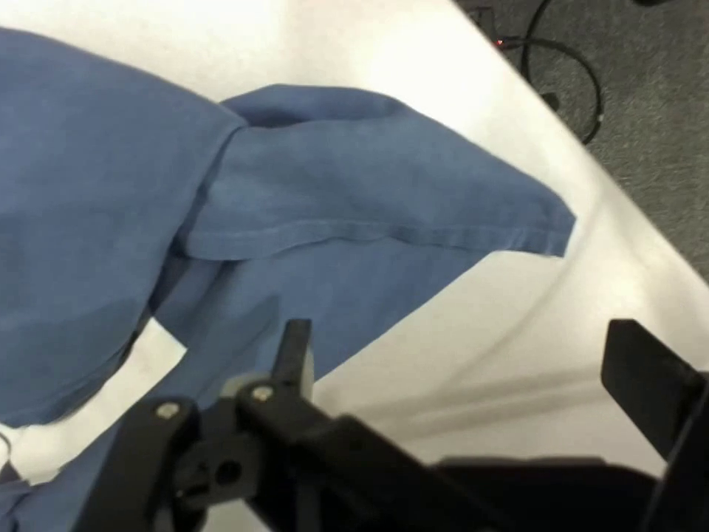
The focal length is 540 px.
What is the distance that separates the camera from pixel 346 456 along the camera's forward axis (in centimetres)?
8.8

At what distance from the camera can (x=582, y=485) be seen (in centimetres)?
9.0

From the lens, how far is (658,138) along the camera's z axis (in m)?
1.201

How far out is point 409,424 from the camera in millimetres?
362

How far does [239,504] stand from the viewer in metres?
0.340

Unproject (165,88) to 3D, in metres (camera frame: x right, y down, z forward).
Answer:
(-0.096, -0.090, 0.274)

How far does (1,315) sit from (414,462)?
0.272m

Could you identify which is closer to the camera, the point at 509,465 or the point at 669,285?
the point at 509,465

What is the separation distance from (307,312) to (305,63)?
0.140 m

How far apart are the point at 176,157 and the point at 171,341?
0.339 ft

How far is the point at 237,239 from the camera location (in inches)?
11.42

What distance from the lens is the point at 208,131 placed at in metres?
0.276

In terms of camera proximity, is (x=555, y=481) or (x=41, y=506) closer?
(x=555, y=481)

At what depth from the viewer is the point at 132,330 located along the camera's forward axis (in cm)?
29.7

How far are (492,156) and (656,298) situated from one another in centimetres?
18.0

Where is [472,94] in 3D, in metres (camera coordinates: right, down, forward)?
(0.070, -0.103, 0.326)

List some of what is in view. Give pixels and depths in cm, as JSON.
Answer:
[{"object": "sleeve", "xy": [378, 174], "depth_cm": 29.9}, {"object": "shirt", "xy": [24, 162], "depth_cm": 26.3}]

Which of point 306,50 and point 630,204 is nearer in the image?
point 306,50
